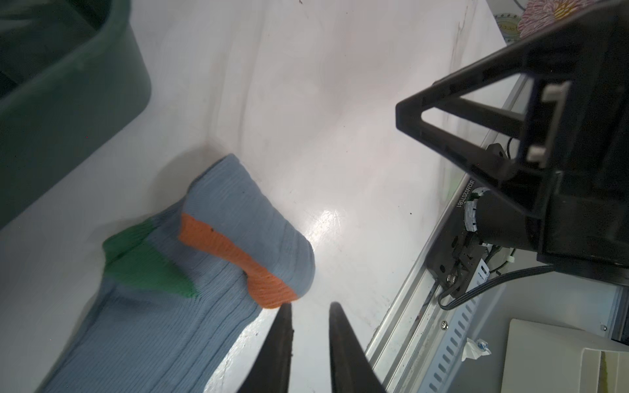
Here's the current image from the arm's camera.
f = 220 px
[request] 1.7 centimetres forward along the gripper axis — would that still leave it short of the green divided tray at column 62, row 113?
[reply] yep
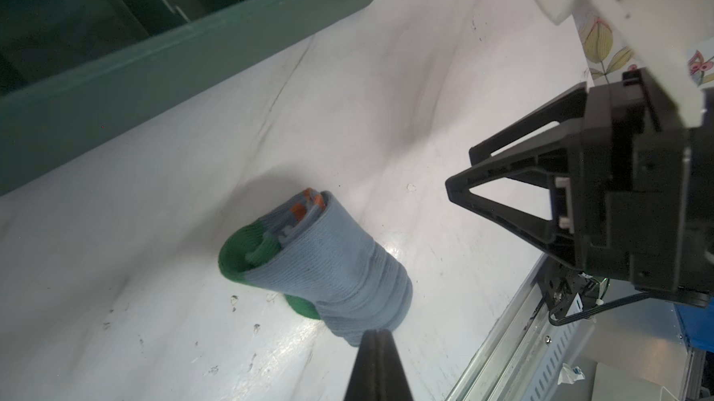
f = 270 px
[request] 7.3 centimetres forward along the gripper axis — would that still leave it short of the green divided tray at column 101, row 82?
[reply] nope
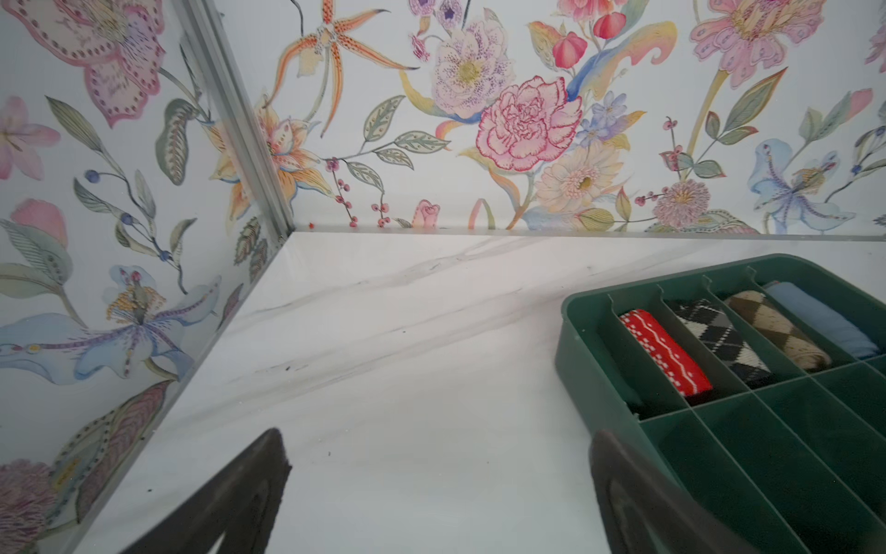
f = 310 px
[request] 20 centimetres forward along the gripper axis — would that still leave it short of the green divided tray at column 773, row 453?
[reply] nope
